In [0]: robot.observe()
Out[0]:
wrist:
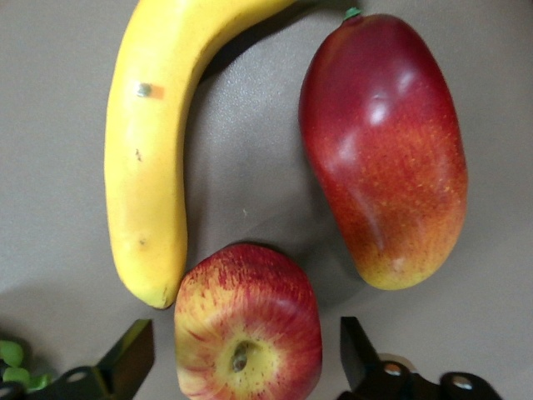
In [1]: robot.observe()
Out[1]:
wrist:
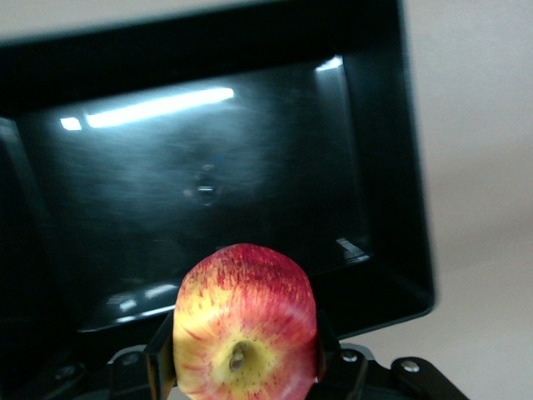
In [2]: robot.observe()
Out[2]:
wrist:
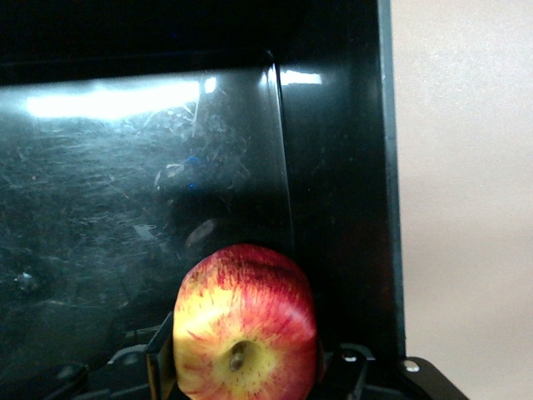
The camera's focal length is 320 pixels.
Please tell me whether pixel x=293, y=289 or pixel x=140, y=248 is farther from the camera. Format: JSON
{"estimate": "pixel x=140, y=248"}
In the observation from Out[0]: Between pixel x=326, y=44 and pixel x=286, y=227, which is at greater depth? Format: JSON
{"estimate": "pixel x=286, y=227"}
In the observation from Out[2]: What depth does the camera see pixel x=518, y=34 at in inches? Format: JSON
{"estimate_in": 7.9}
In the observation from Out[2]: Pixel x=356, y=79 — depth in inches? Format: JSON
{"estimate_in": 4.2}
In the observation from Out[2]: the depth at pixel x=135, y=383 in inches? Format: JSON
{"estimate_in": 3.8}
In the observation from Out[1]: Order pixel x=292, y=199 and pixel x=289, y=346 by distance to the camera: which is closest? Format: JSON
{"estimate": "pixel x=289, y=346"}
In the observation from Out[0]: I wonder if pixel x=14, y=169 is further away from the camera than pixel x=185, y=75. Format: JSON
{"estimate": true}
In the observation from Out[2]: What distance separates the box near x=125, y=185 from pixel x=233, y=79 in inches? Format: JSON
{"estimate_in": 3.2}
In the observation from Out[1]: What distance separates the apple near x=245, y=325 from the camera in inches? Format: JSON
{"estimate_in": 5.1}
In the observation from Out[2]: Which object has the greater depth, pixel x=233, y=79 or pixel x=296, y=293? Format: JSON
{"estimate": "pixel x=233, y=79"}
